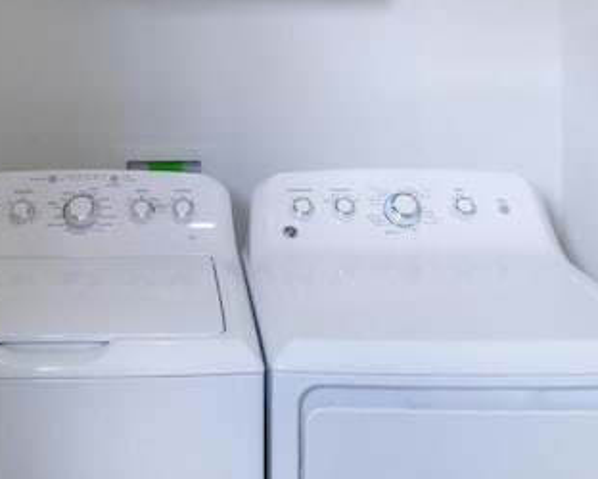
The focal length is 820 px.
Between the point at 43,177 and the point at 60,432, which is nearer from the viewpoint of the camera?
the point at 60,432

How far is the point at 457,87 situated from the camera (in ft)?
6.49

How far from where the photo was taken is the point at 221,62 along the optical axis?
1919mm

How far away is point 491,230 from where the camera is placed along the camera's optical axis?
5.67 feet

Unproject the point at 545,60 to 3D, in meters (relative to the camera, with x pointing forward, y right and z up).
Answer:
(1.98, 0.59, 0.43)

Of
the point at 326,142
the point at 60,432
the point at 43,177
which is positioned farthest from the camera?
the point at 326,142

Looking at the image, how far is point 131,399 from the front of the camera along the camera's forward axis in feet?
3.74

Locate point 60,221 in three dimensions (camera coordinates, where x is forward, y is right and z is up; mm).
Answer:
(1623, -485, 37)

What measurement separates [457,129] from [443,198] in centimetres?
32

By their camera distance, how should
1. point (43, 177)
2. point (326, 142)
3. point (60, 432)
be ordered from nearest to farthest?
point (60, 432) → point (43, 177) → point (326, 142)

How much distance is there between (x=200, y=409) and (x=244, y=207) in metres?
0.88

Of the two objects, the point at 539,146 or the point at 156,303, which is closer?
the point at 156,303

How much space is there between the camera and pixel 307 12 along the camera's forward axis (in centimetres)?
192

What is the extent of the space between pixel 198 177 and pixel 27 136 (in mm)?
485

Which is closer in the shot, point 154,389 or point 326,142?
point 154,389

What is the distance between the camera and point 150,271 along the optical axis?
1518mm

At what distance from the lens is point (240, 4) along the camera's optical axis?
1.91m

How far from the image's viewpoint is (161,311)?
1.28 meters

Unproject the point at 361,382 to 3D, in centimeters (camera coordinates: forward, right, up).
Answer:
(119, 9, -20)

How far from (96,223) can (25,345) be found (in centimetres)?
50

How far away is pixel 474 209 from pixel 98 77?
0.92 metres

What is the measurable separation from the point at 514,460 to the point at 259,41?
3.74 ft

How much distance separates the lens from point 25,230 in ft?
5.28
